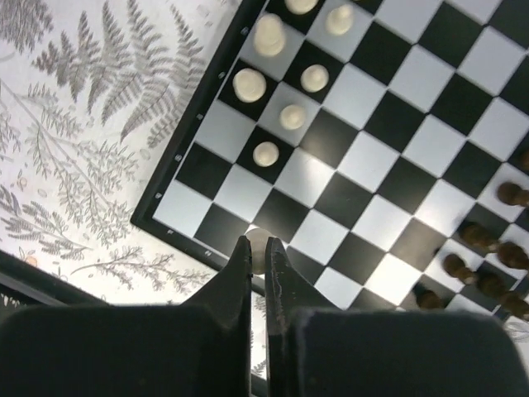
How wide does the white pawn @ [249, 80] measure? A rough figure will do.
Around 21 mm

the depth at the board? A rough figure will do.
Around 231 mm

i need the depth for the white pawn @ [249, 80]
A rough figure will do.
Around 232 mm

